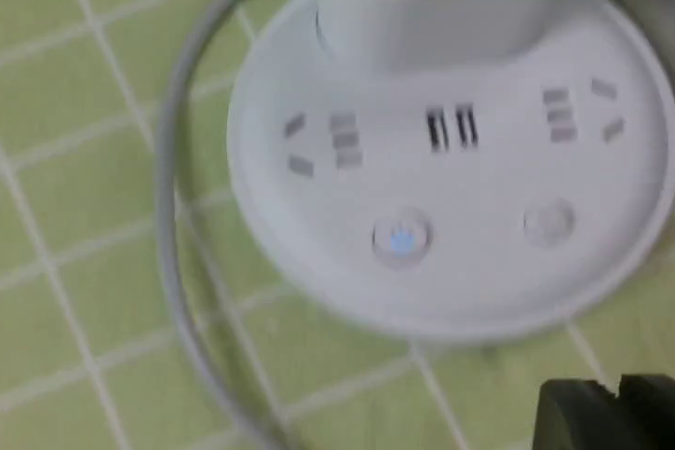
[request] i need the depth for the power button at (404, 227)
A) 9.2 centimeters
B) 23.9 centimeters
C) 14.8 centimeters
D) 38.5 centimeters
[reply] B
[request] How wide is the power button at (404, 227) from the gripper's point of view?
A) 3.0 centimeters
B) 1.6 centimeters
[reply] B
